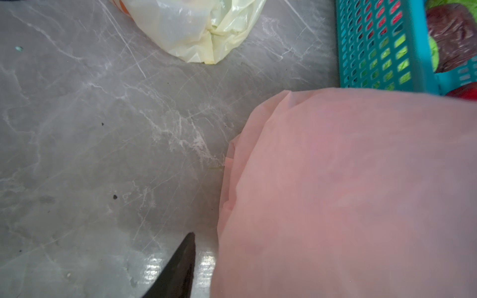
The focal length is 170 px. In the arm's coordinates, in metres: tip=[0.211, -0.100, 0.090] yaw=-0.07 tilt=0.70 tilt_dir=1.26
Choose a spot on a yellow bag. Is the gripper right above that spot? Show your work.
Yellow bag: pixel (197, 29)
Going straight down, the gripper lands at: (218, 216)
Offset right in the image ≈ -0.027 m
Offset up in the image ≈ 0.157 m
Image right, in the arm's axes = (cos(yaw), sin(yaw)) = (cos(-0.07), sin(-0.07)) = (0.998, -0.070)
Image up, in the arm's axes = (-sin(yaw), cos(yaw)) = (0.070, 0.998)
Move = offset right × image right + offset up × image up = -0.027 × (0.998, -0.070) + 0.157 × (0.070, 0.998) = (-0.016, 0.159) m
Target = tip + move = (0.211, -0.100) + (-0.016, 0.159) = (0.195, 0.059) m
Length of the move = √((-0.016)² + 0.159²) = 0.160 m
Lined up (within 0.02 m)? 0.160 ≥ 0.02, so no
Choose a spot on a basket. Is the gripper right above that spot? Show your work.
Basket: pixel (383, 42)
Going straight down, the gripper lands at: (218, 216)
Offset right in the image ≈ 0.156 m
Offset up in the image ≈ 0.160 m
Image right, in the arm's axes = (cos(yaw), sin(yaw)) = (cos(-0.07), sin(-0.07)) = (0.998, -0.070)
Image up, in the arm's axes = (-sin(yaw), cos(yaw)) = (0.070, 0.998)
Move = offset right × image right + offset up × image up = 0.156 × (0.998, -0.070) + 0.160 × (0.070, 0.998) = (0.167, 0.149) m
Target = tip + move = (0.211, -0.100) + (0.167, 0.149) = (0.378, 0.049) m
Length of the move = √(0.167² + 0.149²) = 0.224 m
Lined up (within 0.02 m)? 0.224 ≥ 0.02, so no
